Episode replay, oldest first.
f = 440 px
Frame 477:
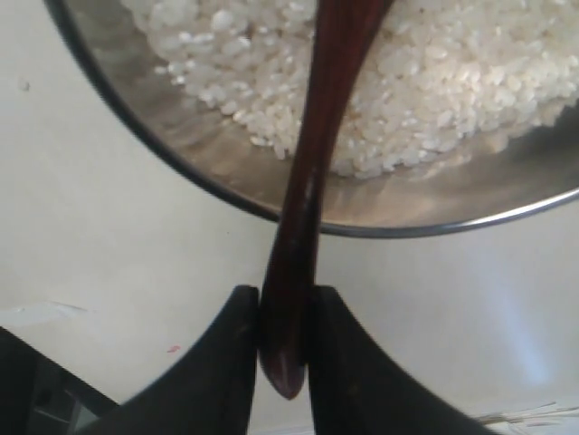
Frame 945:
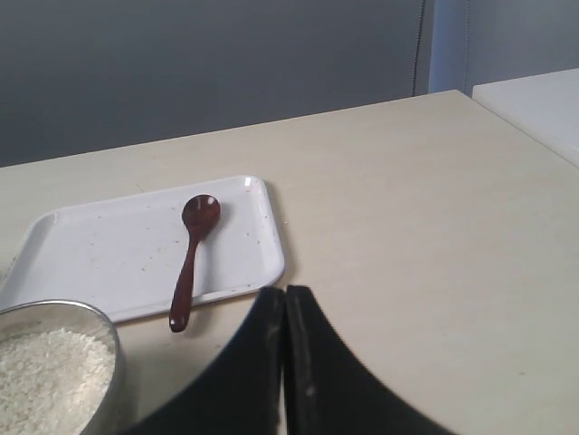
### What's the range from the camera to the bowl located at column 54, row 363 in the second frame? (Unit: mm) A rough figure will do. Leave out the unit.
299

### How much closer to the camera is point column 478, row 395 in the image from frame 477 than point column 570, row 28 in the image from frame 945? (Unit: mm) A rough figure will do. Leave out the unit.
286

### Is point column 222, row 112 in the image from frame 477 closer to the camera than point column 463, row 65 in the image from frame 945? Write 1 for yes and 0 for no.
1

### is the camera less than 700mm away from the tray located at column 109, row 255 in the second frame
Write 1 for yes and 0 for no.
1

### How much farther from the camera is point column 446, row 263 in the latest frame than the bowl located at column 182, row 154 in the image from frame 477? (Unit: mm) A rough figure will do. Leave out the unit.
292

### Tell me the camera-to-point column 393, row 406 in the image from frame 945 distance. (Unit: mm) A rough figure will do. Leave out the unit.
67

